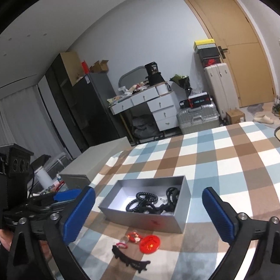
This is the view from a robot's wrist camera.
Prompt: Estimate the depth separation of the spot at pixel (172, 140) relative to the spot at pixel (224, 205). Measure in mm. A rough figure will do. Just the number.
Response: 511

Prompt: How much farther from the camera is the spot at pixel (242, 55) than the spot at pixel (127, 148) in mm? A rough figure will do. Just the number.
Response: 464

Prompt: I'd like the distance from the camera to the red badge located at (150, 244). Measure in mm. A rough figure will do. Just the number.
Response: 185

